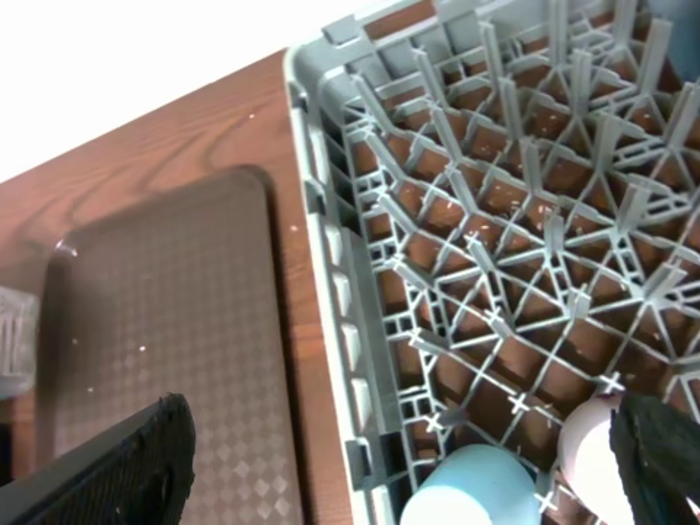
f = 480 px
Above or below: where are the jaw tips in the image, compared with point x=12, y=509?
above
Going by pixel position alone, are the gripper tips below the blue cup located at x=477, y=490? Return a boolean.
false
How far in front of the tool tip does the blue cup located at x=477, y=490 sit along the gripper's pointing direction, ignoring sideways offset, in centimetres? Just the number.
12.0
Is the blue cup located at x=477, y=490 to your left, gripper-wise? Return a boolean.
false
